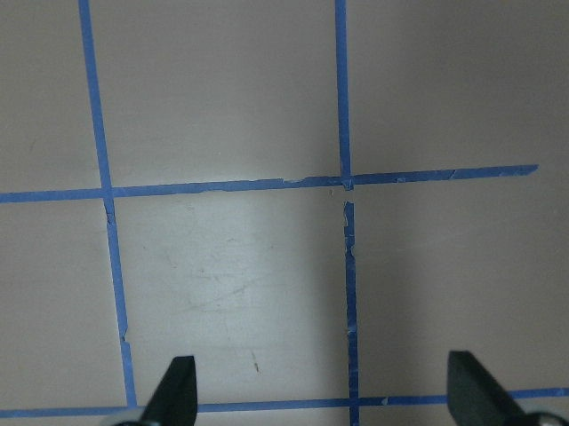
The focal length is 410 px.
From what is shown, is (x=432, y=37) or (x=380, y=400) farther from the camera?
(x=380, y=400)

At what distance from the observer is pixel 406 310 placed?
42.9 cm

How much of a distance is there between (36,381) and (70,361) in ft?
0.155

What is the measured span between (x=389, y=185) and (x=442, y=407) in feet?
0.820

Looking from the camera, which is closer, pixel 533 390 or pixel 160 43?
pixel 160 43

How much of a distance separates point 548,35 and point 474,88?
82 millimetres

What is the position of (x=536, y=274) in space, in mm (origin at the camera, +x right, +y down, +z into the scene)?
(255, 61, 420)

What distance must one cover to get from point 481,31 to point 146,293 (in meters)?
0.419

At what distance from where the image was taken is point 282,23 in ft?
1.274

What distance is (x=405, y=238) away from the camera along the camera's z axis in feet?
1.369

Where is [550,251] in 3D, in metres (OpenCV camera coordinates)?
(0.267, 0.037, 0.417)

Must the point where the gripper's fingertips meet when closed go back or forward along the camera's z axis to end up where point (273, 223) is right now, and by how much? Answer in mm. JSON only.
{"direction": "forward", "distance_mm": 258}

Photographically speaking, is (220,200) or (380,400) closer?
(220,200)

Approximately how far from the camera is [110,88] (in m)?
0.401

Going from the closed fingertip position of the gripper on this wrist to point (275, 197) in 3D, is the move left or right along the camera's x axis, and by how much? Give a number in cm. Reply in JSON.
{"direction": "left", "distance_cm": 2.4}

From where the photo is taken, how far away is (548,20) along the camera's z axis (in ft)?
1.256

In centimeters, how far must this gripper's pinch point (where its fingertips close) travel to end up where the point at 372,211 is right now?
27.1

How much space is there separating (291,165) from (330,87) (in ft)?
0.274

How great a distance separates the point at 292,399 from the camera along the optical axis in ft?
1.465

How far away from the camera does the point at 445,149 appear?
40.3 cm

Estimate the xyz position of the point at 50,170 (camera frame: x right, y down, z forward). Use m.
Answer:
(-0.238, -0.044, 0.414)

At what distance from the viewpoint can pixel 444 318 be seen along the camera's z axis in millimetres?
429

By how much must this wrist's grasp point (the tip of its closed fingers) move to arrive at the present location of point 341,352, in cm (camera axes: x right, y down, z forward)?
(4.6, 8.9, 27.7)

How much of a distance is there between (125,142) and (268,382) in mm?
291

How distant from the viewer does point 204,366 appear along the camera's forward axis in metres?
0.443
